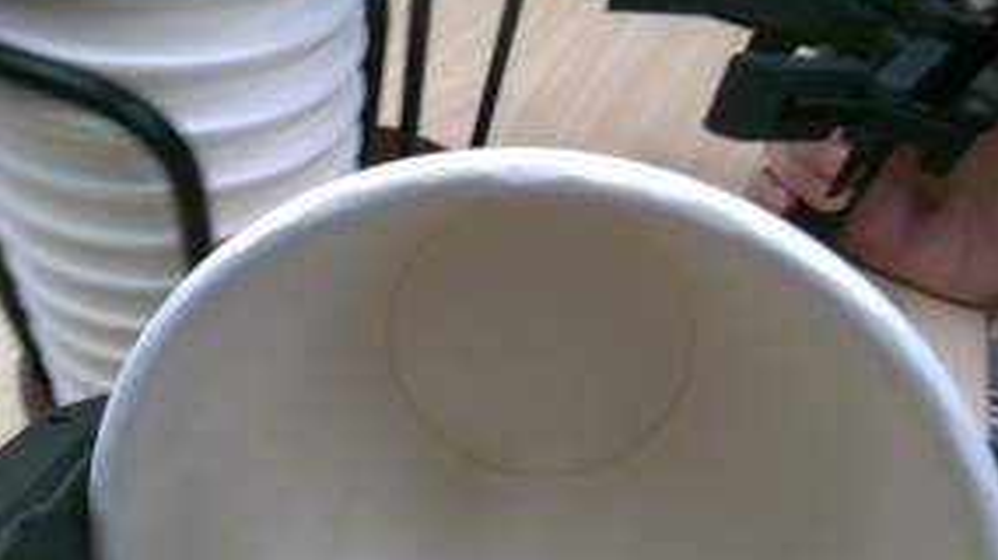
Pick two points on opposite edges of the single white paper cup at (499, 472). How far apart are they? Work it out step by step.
True size ~ 7.5 cm
Edge pixels: (92, 472), (996, 472)
Size in the image = 996 - 92 = 904 px
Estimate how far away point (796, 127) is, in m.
0.220
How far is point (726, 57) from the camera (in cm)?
46.8
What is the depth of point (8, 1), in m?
0.119
